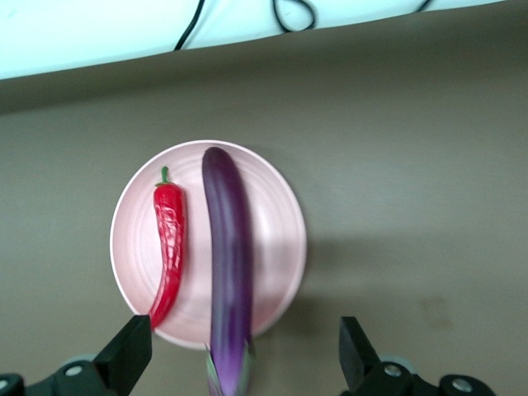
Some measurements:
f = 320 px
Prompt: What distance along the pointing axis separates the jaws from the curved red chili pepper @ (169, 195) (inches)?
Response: about 6.1 in

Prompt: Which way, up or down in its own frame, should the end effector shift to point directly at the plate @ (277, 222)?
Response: up

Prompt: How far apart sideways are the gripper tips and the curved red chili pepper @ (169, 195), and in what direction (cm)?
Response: 8.5 cm left

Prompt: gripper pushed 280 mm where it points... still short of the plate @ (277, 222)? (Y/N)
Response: N

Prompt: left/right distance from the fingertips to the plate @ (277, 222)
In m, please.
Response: 0.021 m right

